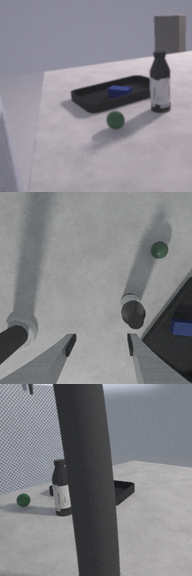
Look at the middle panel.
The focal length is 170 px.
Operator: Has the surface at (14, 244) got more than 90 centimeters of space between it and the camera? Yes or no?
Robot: No
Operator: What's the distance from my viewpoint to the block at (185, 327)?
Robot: It's roughly 42.1 centimeters from the lens.
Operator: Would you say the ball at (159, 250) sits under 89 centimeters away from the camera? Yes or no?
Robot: Yes
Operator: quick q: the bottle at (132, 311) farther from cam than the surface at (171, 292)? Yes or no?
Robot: No
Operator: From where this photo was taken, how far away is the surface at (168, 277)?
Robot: Roughly 44.0 centimeters from the viewpoint.
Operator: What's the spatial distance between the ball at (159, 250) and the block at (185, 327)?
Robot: Estimated: 20.9 centimeters.
